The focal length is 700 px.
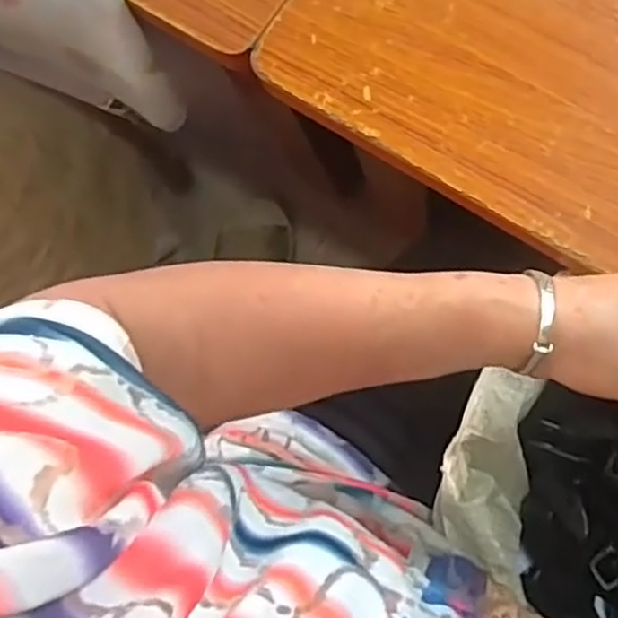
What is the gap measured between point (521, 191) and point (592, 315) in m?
0.122

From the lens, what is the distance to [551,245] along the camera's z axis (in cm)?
41.0

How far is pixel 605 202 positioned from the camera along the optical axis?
40.3 cm

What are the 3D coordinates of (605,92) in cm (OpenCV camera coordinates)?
(19.1, -13.7, 40.7)

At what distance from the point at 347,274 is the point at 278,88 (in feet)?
0.515

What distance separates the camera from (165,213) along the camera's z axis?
942 mm

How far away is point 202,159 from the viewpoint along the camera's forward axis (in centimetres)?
102.2

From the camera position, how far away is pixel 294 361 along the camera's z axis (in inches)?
13.78

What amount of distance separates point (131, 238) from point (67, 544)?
648mm

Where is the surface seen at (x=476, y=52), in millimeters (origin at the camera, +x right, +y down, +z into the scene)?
(109, -167, 423)

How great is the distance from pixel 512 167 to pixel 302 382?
18.4 cm

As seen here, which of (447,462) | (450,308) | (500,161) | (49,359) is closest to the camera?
(49,359)

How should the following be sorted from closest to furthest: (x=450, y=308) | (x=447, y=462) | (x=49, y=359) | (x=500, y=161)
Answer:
(x=49, y=359) < (x=450, y=308) < (x=500, y=161) < (x=447, y=462)

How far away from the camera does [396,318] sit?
340mm

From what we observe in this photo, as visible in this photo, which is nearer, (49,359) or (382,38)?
(49,359)

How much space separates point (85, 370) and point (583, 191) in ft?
0.949

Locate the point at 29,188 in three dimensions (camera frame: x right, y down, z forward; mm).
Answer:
(-252, -117, 687)

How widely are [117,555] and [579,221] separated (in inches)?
11.84

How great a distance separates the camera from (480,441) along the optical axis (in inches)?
17.62

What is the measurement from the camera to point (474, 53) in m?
0.423

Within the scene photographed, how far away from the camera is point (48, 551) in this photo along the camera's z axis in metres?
0.210

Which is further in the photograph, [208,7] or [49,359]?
[208,7]
